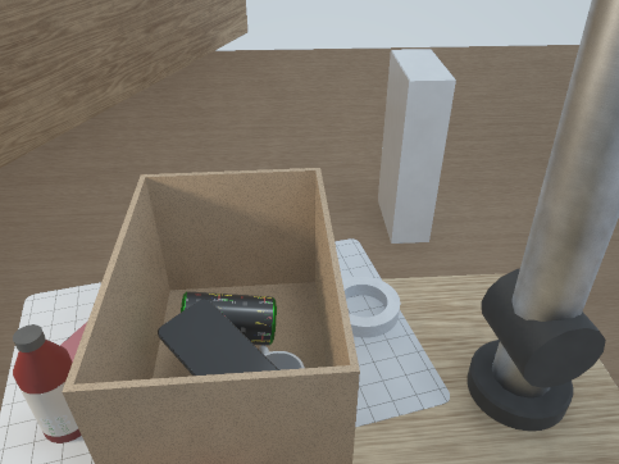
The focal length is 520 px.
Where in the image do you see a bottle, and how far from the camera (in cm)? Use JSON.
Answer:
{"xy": [45, 382], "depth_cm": 59.3}

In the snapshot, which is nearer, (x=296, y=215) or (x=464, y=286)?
(x=296, y=215)

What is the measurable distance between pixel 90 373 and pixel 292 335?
0.349 metres

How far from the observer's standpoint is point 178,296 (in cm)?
86.9

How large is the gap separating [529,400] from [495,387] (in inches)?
1.72

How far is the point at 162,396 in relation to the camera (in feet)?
1.534

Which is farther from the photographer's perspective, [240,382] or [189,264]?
[189,264]

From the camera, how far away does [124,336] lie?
2.023ft

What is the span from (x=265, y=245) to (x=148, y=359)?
0.249 m

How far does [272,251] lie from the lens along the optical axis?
0.852m

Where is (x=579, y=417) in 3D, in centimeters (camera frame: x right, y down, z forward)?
(35.7, 24.5, 68.1)

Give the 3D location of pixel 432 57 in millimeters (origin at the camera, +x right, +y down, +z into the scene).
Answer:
(524, -745, 2241)

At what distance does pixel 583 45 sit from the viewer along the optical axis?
44.5cm

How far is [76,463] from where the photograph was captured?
63.4 cm

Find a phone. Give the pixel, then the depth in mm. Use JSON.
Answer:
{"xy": [210, 342], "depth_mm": 624}

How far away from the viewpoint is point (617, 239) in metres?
2.496

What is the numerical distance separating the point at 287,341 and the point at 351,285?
0.147 metres

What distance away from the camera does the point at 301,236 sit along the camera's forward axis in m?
0.838
